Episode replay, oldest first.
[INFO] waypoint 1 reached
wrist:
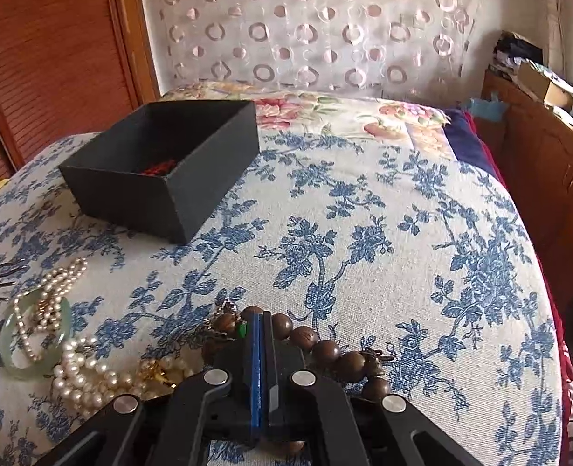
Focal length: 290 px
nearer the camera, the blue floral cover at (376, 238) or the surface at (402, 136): The blue floral cover at (376, 238)
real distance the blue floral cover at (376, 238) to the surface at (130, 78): 142.6 centimeters
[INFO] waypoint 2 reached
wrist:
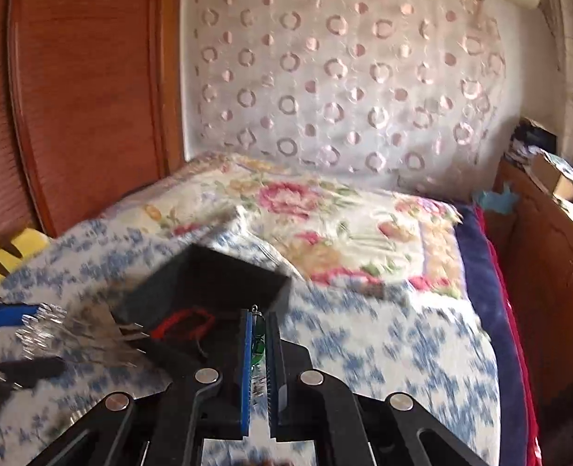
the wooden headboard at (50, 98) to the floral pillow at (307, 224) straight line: 102.0 centimeters
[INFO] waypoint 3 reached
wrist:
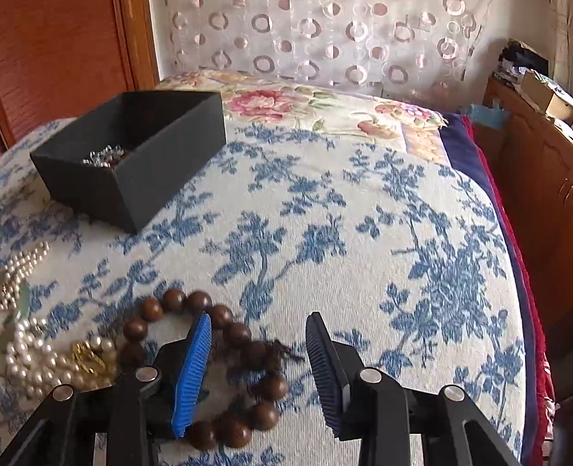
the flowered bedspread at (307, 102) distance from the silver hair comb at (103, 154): 99.1 centimeters
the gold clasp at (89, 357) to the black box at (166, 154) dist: 13.8 centimeters
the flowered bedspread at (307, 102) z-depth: 107.9 centimeters
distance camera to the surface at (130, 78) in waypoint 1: 109.3 centimeters
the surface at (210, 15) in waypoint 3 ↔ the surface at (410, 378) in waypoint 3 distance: 228.2 centimeters
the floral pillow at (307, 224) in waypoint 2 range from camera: 102.5 centimeters
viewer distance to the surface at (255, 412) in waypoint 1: 6.8 centimeters
